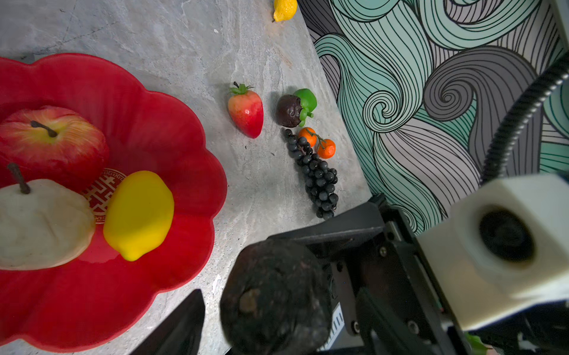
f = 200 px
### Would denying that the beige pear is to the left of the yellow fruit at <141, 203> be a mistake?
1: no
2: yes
2

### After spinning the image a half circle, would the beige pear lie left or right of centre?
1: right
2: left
1

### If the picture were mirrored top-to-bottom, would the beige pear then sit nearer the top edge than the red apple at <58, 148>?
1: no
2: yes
2

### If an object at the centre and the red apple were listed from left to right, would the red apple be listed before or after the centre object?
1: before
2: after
1

